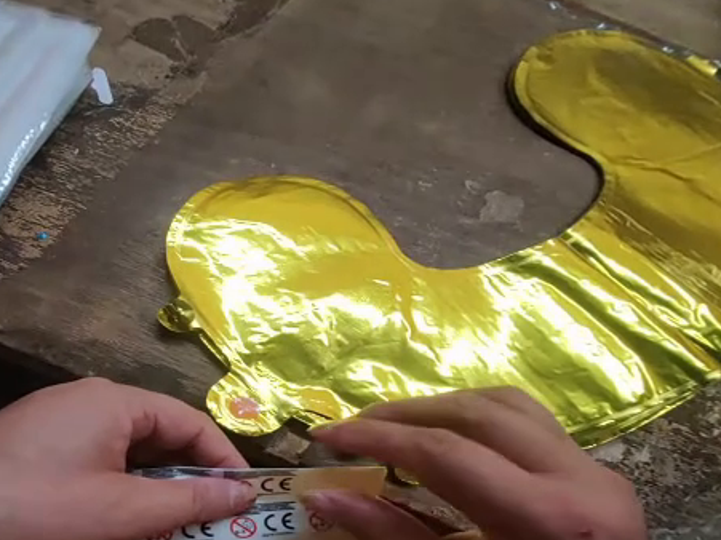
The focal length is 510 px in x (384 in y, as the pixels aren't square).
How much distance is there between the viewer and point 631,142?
1.398 feet

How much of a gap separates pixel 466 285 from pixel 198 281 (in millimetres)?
150

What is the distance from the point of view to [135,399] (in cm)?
14.5

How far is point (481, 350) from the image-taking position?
296 mm

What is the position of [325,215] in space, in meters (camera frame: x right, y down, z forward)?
(-0.022, -0.039, 0.318)

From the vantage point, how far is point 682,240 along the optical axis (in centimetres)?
39.2

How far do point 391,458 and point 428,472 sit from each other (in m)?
0.011

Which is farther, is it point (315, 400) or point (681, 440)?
point (681, 440)

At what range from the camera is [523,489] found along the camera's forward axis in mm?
131

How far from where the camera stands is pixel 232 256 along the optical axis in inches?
10.92

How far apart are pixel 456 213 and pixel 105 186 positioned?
0.208 meters

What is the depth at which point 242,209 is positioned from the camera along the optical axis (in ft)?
0.983

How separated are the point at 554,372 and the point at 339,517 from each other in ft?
0.625

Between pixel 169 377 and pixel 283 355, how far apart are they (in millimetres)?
60

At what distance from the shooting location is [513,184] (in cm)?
38.5

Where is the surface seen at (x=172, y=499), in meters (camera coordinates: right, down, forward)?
(-0.054, 0.090, 0.130)

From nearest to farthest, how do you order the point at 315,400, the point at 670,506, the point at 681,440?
1. the point at 315,400
2. the point at 670,506
3. the point at 681,440

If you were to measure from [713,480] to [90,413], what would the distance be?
1.103 feet

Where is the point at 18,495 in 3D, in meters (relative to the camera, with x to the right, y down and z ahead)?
(-0.083, 0.070, 0.096)

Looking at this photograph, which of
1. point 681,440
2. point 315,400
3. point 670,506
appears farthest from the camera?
point 681,440

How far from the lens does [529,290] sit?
32.4 centimetres

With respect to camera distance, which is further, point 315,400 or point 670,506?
point 670,506
